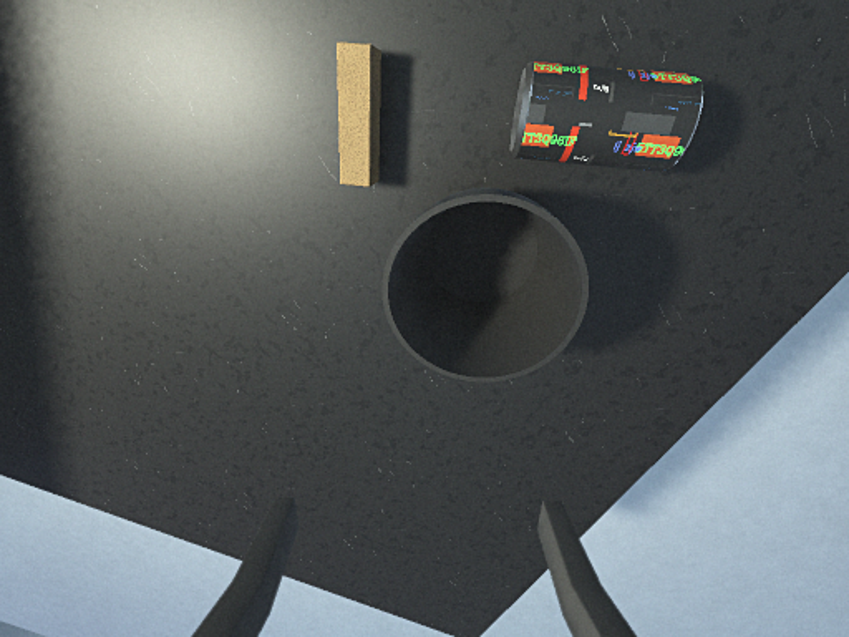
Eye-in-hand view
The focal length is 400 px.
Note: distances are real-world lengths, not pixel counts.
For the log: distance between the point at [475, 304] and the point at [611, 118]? 198 mm.
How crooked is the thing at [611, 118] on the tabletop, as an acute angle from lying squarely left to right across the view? 4°.
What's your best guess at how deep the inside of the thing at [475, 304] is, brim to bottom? 110 mm.
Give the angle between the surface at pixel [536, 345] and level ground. 86°.
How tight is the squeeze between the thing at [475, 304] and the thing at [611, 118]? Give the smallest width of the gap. 26 mm.
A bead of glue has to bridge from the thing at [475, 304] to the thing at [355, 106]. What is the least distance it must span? 53 mm.
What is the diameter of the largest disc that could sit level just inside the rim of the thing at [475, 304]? 140 mm.
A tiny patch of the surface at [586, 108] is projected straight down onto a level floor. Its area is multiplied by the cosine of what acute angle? 9°.
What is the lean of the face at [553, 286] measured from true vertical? 10°.
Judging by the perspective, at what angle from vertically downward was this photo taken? 28°.
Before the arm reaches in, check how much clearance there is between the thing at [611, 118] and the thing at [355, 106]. 115 mm.
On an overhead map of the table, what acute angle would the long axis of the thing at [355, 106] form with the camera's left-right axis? 86°.
